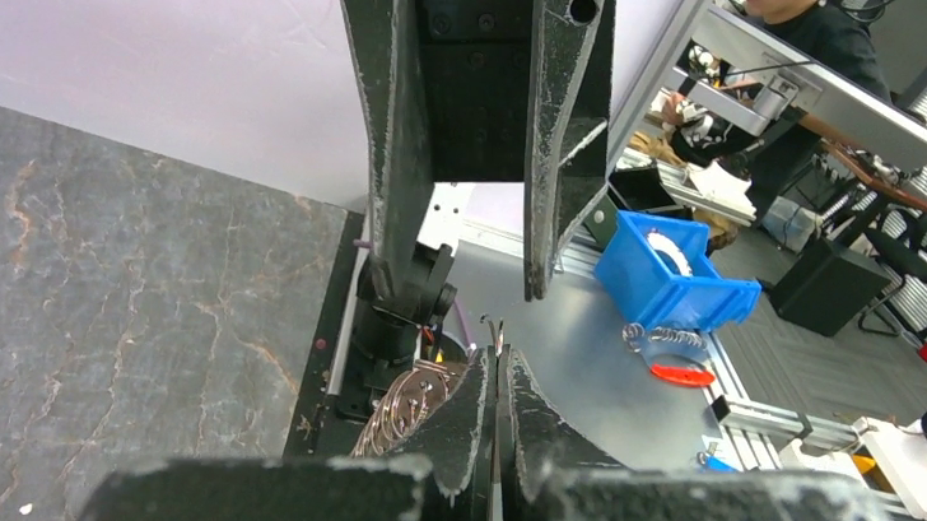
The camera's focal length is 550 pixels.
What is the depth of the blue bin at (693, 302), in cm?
83.5
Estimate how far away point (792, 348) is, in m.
2.815
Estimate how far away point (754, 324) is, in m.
2.839
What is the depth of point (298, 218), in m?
0.708
